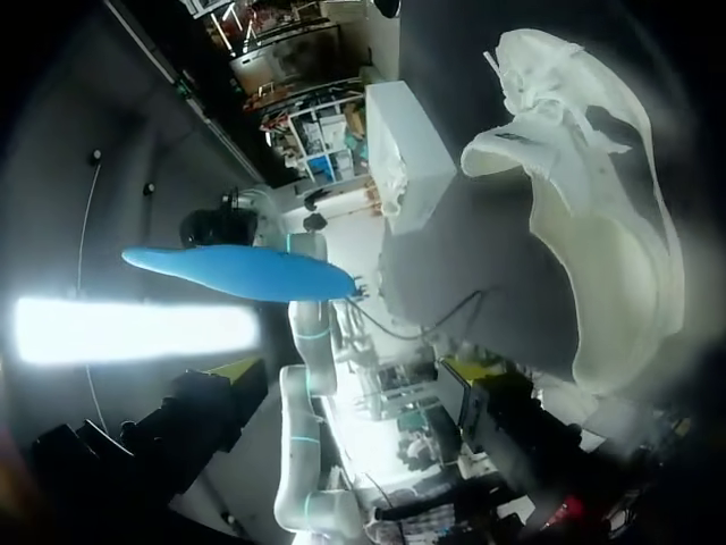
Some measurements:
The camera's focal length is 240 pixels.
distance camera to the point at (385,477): 328 cm.
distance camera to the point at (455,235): 51 cm.
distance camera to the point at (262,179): 470 cm.
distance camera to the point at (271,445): 279 cm.
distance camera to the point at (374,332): 413 cm.
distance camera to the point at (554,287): 22 cm.
